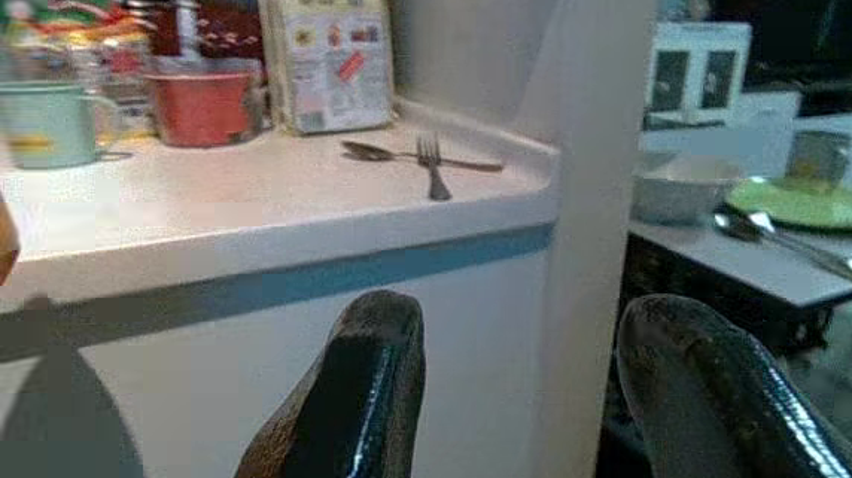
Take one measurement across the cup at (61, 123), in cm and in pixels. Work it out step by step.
Actual size ≈ 7.9 cm
Endpoints: (61, 82), (61, 166)
Size in pixels = 166 - 82 = 84 px
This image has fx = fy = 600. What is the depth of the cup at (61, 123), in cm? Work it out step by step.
Distance from the camera = focal length · actual size / size in pixels = 600 · 7.9 / 84 = 56.4 cm
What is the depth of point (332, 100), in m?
0.74
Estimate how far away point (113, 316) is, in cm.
41.5
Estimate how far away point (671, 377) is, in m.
0.08
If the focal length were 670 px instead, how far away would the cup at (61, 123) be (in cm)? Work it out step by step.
Distance from the camera = focal length · actual size / size in pixels = 670 · 7.9 / 84 = 63.0 cm
